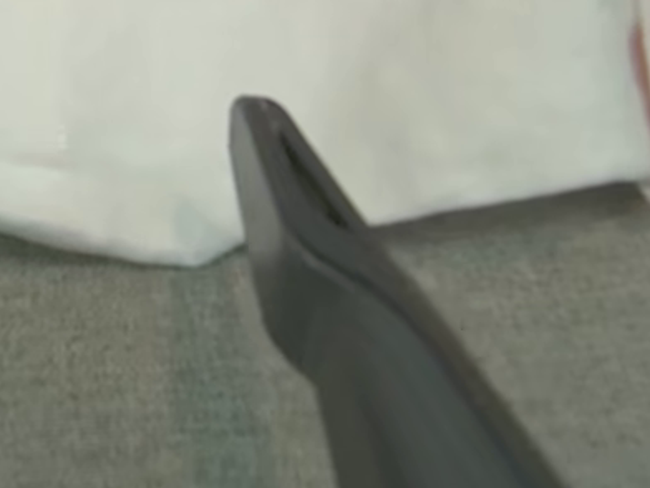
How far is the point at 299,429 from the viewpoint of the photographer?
119 millimetres

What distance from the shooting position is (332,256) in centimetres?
8.6

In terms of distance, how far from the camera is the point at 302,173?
0.095 meters

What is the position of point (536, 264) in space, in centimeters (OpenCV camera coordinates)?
(3.1, 0.2, 14.5)

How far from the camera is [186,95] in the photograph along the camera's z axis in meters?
0.126

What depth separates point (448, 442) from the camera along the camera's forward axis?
3.00 inches

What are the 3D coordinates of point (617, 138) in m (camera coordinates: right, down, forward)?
(0.043, -0.017, 0.142)

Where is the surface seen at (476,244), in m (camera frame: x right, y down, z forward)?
(0.022, -0.001, 0.142)

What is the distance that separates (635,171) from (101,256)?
0.271ft

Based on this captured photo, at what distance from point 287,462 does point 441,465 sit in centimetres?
4.5

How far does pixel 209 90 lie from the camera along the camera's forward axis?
129mm

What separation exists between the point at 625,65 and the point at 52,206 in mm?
90

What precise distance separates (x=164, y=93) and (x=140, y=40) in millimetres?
10

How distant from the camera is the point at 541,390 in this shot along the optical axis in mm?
137

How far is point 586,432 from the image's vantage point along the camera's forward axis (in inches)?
5.44

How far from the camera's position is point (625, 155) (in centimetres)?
14.3

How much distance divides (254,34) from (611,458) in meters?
0.079
